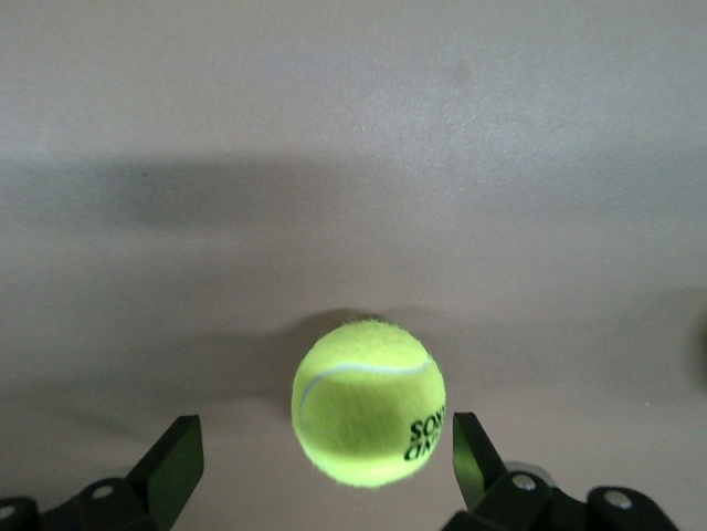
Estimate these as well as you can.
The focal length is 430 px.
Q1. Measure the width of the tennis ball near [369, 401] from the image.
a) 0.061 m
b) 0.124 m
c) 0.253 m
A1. a

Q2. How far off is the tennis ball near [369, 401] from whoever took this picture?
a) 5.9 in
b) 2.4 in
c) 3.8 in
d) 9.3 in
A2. a

